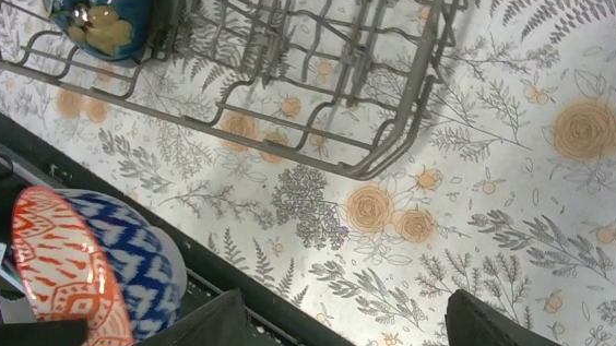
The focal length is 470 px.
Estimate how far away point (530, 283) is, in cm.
35.8
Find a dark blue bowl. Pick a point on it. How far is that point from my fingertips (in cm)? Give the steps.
Where the fingertips would meet: pixel (344, 297), depth ≈ 14.9 cm
Dark blue bowl: pixel (96, 1), depth ≈ 37.2 cm
Ahead = object depth - fingertip depth = 37.2 - 14.9 = 22.3 cm
Right of the fingertips ≈ -19.9 cm
Down from the fingertips ≈ -20.7 cm
Straight-line distance = √(ahead² + right² + down²) = √(22.3² + (-19.9)² + (-20.7)²) = 36.4 cm
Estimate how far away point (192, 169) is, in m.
0.456
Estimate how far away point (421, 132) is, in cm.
38.2
